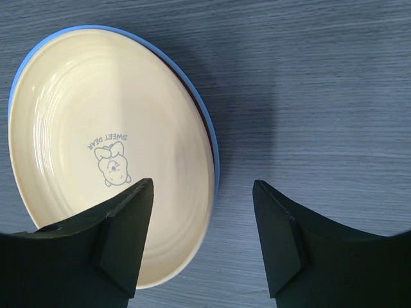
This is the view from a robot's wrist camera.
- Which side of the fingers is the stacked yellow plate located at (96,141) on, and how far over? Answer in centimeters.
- The side-to-side move that centers the gripper on the stacked yellow plate located at (96,141) is 9.4 cm to the left.
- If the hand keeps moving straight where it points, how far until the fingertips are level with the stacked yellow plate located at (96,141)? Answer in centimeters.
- The remaining forward travel before the fingers are even with the stacked yellow plate located at (96,141) is 6.5 cm.
